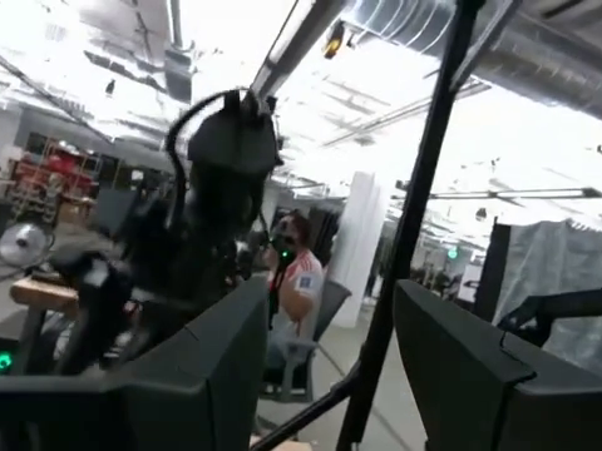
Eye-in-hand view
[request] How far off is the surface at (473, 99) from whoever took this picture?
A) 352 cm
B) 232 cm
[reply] A)
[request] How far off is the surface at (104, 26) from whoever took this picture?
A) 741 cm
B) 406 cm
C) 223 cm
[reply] B)
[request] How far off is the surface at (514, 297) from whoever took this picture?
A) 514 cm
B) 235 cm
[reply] B)
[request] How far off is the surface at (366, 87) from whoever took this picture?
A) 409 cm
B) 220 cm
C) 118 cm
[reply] A)
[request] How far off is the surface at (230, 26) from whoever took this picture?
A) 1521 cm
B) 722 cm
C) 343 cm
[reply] C)
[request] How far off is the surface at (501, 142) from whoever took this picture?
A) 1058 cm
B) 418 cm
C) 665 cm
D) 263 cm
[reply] B)
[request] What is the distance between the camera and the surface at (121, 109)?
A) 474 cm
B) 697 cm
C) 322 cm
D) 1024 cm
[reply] A)
